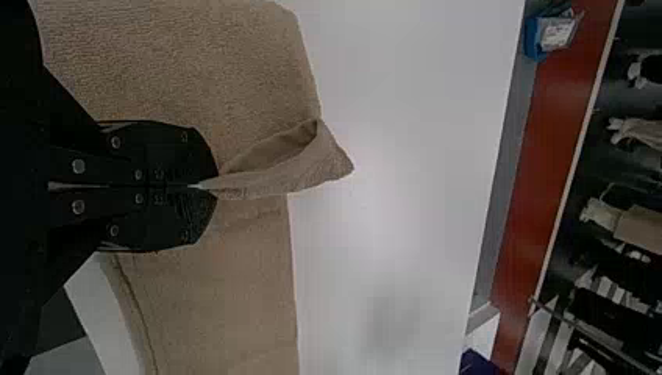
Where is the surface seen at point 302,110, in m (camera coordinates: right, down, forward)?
(-0.029, -0.076, 0.337)

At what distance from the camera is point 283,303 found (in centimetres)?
39.8

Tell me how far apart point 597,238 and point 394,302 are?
432.8cm

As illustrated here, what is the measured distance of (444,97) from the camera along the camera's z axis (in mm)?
449

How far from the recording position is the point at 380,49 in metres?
0.368

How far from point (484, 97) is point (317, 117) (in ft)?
0.948

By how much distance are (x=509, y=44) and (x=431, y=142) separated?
0.188m

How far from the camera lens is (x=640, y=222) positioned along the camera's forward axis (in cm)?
283.9

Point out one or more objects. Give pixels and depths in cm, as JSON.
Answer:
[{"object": "towel", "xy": [203, 71], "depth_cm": 27.8}]

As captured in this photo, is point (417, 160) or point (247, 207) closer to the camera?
point (247, 207)

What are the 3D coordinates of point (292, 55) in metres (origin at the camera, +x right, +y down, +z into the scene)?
(-0.036, -0.122, 0.314)

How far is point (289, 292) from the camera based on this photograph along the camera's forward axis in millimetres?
398

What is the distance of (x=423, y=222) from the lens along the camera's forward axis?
51.9 cm

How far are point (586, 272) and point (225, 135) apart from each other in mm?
4998

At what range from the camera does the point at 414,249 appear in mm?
530

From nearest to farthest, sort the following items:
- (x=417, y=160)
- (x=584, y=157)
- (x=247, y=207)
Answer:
(x=247, y=207)
(x=417, y=160)
(x=584, y=157)

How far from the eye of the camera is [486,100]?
1.634ft

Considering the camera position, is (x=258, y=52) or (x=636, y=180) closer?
(x=258, y=52)
